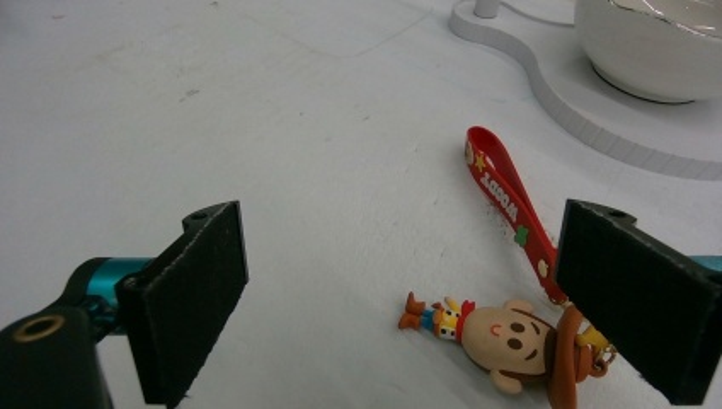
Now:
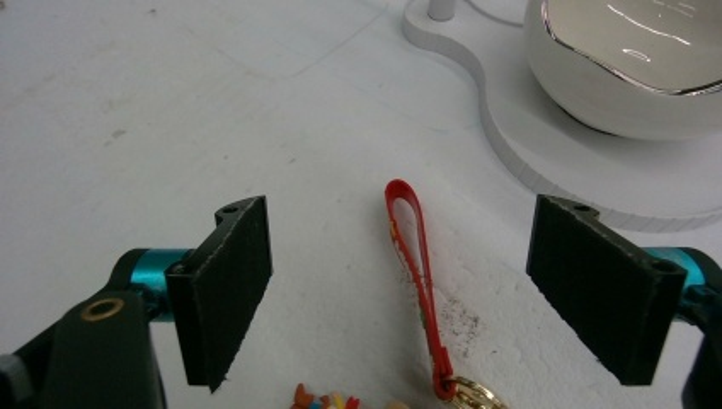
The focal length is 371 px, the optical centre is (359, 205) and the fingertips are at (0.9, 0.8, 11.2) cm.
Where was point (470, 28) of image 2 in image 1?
[513, 23]
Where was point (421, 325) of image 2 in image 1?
[518, 248]
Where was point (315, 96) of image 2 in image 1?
[379, 71]
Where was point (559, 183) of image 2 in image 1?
[621, 134]
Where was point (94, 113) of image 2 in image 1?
[166, 76]
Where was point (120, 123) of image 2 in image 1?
[193, 85]
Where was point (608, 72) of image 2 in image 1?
[669, 25]
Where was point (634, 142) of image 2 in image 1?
[682, 106]
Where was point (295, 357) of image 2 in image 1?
[397, 275]
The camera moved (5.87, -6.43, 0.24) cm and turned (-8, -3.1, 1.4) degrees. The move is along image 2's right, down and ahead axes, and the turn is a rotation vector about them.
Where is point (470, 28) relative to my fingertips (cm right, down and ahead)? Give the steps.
Same point in image 1: (513, 23)
Lens distortion: small
Without the rotation = (513, 23) rotated by (8, 3.1, -1.4) degrees = (546, -57)
Shift in y = -57 − 28 = -85 px
Pixels from centre = -57 − 205 = -262 px
Depth = (focal length × move down − pixels from centre × move ahead) ÷ shift = (371 × (-6.43) − (-262) × 0.24) ÷ (-85) = (-2385.53 − (-62.88)) ÷ (-85) = -2322.65 ÷ (-85) = 27.3 cm
Right of the camera ≈ 8.3 cm
Down from the camera ≈ -13.2 cm
From the fingertips = (right, down, depth) − fingertips = (8.3, -13.2, 27.3) − (0.9, 0.8, 11.2) = (7.4, -14.0, 16.1) cm
Is that point where the fingertips would close? no
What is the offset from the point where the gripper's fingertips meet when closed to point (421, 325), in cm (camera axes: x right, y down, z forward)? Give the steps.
Same point in image 1: (518, 248)
Lens distortion: small
Without the rotation = (518, 248) rotated by (8, 3.1, -1.4) degrees = (542, 192)
Shift in y = 192 − 325 = -133 px
Pixels from centre = 192 − 205 = -13 px
Depth = (focal length × move down − pixels from centre × move ahead) ÷ shift = (371 × (-6.43) − (-13) × 0.24) ÷ (-133) = (-2385.53 − (-3.12)) ÷ (-133) = -2382.41 ÷ (-133) = 17.9 cm
Right of the camera = (x − centre x) × depth ÷ focal length = (421 − 359) × 17.9 ÷ 371 = 3.0 cm
Down from the camera = (y − centre y) × depth ÷ focal length = (325 − 205) × 17.9 ÷ 371 = 5.8 cm
From the fingertips = (right, down, depth) − fingertips = (3.0, 5.8, 17.9) − (0.9, 0.8, 11.2) = (2.1, 5.0, 6.7) cm
Is that point where the fingertips would close? no
